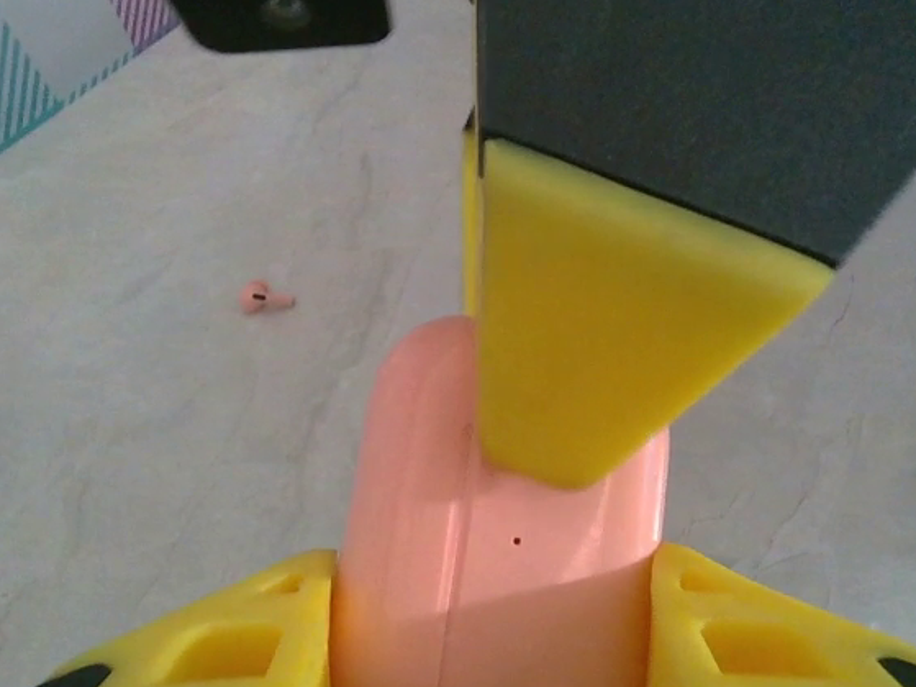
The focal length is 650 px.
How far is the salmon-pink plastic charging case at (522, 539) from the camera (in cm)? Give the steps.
Real size ≈ 3.9 cm
Edges: (350, 521), (653, 554)
Size in the image = √((653 − 350)² + (554 − 521)²) = 305 px
Depth = focal length × real size ÷ size in the image = 650 × 3.9 ÷ 305 = 8.3 cm
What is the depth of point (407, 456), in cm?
8.2
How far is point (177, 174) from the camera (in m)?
0.465
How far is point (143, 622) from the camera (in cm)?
29.5
